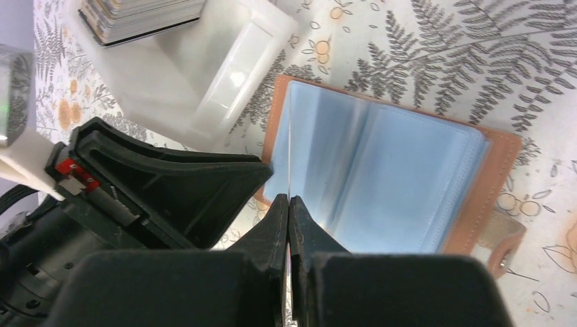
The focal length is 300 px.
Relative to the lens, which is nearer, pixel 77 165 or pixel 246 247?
pixel 246 247

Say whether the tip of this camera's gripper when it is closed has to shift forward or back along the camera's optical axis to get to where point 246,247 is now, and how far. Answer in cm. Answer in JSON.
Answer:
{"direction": "back", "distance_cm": 6.8}

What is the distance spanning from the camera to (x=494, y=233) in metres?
0.162

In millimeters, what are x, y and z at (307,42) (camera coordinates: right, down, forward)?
(12, -91, 216)

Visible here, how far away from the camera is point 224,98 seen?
21.3cm

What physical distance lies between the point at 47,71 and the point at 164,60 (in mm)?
315

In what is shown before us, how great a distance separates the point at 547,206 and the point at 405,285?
16.8 centimetres

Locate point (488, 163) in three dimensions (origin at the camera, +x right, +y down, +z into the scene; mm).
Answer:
(108, -2, 160)

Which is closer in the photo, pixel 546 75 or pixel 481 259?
pixel 546 75

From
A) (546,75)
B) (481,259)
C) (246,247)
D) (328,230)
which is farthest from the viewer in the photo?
(328,230)

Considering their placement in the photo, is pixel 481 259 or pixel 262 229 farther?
pixel 481 259

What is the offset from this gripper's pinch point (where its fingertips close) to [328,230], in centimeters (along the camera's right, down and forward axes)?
(2.6, 2.6, 5.4)

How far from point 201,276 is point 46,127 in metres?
0.621

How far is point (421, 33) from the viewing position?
17.4 cm

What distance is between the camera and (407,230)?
0.176m

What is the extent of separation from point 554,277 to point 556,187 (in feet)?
0.153

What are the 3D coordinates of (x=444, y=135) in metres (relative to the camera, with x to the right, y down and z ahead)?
(0.085, -0.017, 0.162)

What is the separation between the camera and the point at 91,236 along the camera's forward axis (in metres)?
0.163

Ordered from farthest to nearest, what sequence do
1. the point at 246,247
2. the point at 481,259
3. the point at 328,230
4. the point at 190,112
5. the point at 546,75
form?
the point at 190,112 → the point at 328,230 → the point at 481,259 → the point at 546,75 → the point at 246,247

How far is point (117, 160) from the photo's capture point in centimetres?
15.6

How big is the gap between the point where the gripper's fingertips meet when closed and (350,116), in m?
0.079

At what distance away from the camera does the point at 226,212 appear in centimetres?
21.1

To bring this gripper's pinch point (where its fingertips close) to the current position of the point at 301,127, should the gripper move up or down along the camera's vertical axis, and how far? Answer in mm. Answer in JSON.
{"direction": "up", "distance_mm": 47}

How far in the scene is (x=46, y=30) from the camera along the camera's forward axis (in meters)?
0.463

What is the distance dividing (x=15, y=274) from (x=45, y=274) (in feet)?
0.043

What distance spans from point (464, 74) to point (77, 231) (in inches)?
9.17

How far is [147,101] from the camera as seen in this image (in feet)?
0.723
